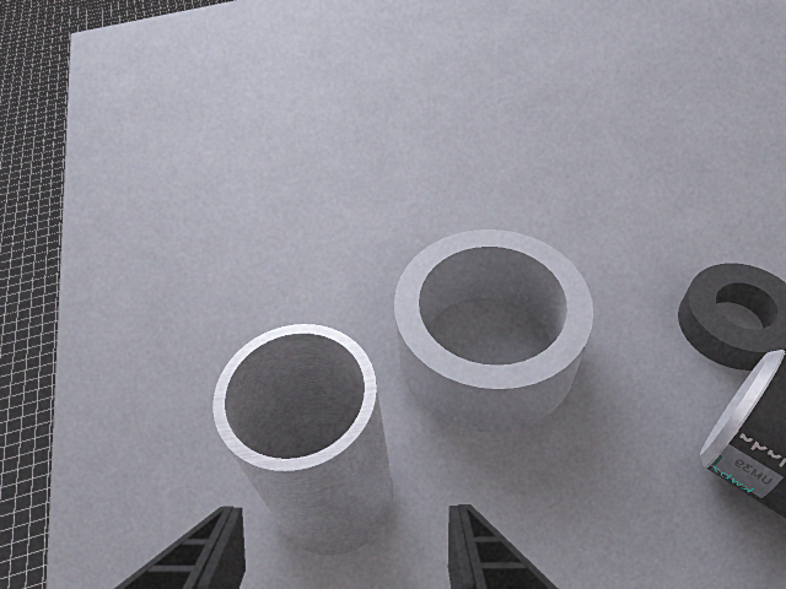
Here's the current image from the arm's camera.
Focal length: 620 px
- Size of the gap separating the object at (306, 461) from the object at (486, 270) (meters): 0.036
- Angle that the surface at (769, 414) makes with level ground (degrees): 29
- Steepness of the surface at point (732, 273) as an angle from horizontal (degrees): 0
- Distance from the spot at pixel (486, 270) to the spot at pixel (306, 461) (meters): 0.185
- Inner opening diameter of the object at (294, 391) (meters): 0.052
